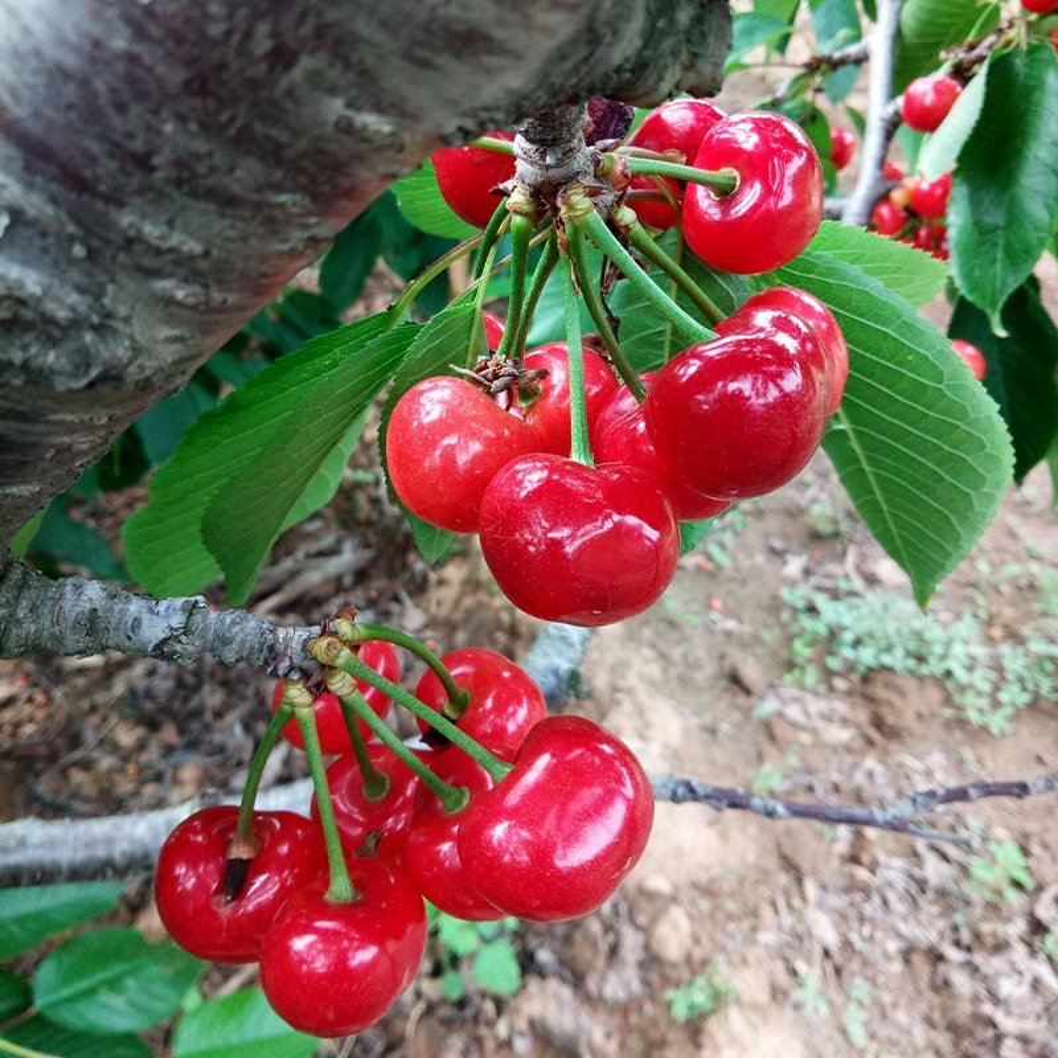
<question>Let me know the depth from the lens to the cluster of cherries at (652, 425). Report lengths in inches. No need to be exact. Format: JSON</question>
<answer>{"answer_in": 5}</answer>
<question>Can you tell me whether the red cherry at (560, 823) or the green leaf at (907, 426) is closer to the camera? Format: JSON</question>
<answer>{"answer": "red cherry"}</answer>
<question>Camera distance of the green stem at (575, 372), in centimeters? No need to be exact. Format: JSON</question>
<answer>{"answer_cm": 15}</answer>
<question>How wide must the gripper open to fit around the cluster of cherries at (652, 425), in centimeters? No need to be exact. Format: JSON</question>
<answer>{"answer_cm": 6}</answer>
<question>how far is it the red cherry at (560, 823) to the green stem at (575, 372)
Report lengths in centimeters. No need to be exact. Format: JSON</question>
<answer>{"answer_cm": 6}</answer>
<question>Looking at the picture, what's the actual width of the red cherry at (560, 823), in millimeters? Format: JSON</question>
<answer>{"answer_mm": 26}</answer>
